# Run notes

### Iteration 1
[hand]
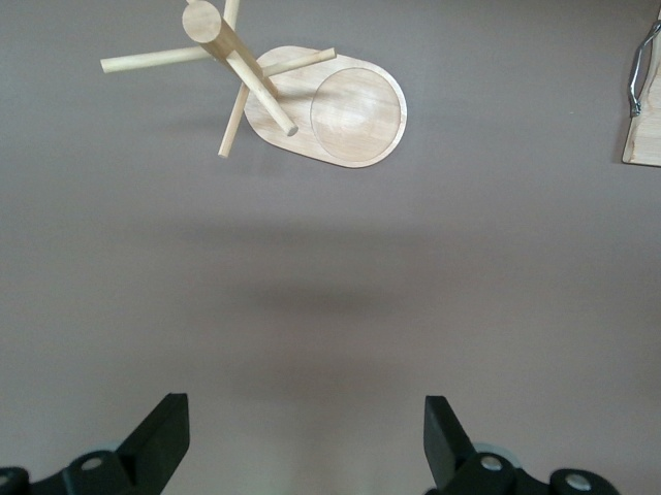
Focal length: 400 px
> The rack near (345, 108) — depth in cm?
~52.5 centimetres
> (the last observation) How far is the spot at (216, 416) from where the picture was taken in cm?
~63.8 centimetres
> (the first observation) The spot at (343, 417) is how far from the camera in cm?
~64.1 centimetres

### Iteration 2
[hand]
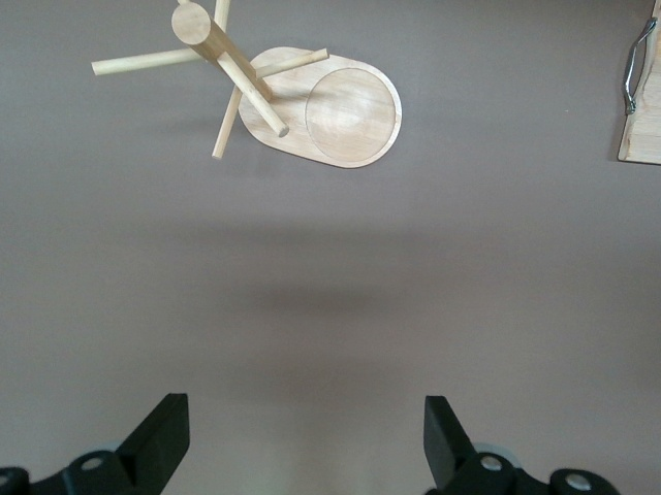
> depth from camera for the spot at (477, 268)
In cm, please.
~58.8 centimetres

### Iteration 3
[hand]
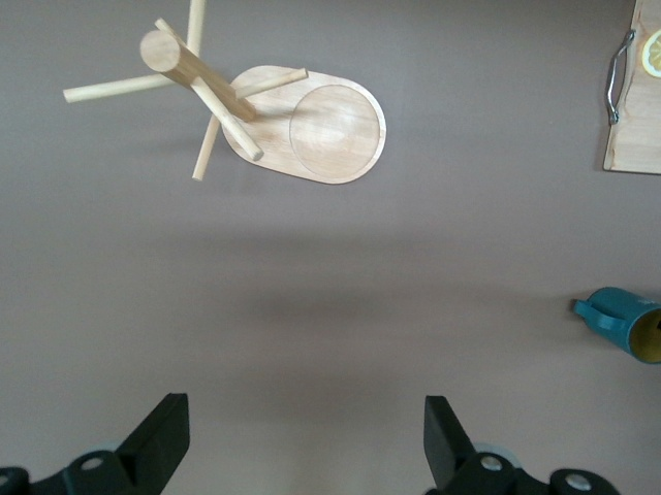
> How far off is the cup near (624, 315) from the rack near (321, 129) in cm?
~47.0 centimetres
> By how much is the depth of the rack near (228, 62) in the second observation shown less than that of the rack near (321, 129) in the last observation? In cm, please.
23.9 centimetres
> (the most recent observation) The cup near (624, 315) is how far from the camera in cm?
~52.6 centimetres

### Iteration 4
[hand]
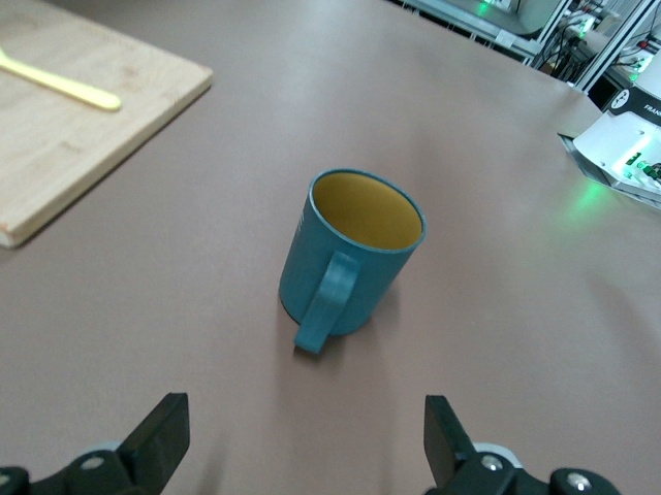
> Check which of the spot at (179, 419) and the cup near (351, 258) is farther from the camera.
the cup near (351, 258)
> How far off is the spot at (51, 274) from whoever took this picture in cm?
~25.4 centimetres
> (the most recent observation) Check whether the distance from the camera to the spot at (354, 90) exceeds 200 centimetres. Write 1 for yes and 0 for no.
0

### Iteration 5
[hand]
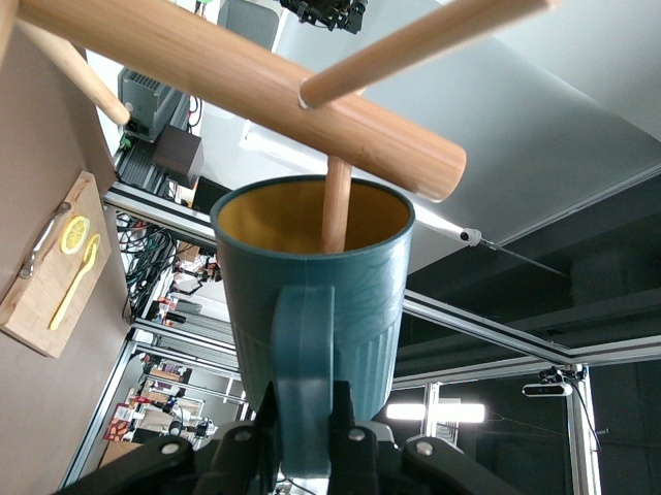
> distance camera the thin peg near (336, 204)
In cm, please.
~15.7 centimetres

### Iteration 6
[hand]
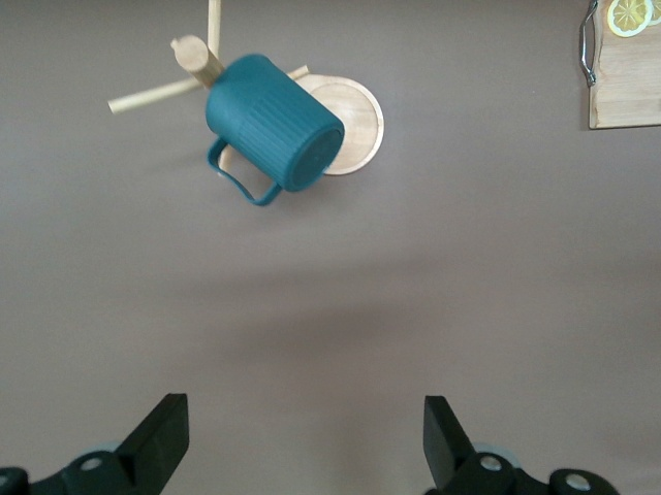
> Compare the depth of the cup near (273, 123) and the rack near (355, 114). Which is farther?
the rack
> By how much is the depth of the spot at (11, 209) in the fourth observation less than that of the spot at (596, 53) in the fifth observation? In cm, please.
179.4 centimetres
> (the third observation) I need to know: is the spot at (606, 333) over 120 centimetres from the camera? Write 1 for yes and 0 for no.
0
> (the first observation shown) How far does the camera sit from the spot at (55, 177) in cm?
~54.6 centimetres
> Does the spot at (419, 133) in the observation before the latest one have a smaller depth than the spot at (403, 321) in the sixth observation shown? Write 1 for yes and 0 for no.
1
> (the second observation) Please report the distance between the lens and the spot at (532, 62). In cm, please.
~52.3 centimetres
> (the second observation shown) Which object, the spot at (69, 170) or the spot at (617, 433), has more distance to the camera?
the spot at (617, 433)
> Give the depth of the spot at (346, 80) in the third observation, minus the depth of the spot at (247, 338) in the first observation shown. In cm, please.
-9.5 centimetres
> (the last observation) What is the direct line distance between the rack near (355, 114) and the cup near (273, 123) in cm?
~28.3 centimetres
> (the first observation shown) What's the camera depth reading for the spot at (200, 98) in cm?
~52.7 centimetres
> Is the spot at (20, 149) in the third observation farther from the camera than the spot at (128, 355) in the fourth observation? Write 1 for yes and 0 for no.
1
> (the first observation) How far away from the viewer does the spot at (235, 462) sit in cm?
~65.8 centimetres
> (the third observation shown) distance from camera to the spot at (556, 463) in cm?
~65.1 centimetres
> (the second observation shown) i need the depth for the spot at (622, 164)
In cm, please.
~55.5 centimetres
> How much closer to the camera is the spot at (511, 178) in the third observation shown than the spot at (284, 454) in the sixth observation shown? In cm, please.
10.5 centimetres
